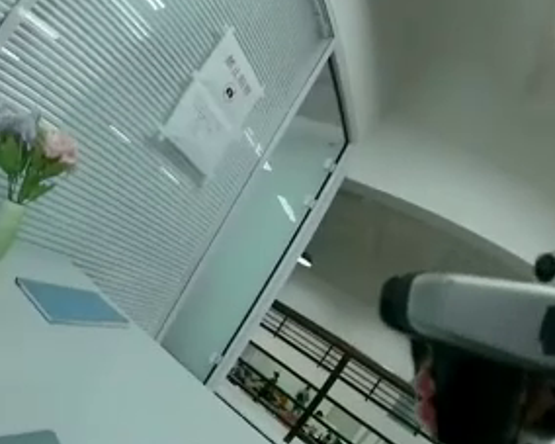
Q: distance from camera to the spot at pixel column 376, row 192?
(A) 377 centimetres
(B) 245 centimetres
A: B
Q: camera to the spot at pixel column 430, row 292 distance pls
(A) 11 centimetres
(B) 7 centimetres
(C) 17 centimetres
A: A
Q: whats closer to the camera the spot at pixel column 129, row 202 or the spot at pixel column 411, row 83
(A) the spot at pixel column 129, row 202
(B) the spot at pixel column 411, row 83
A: A
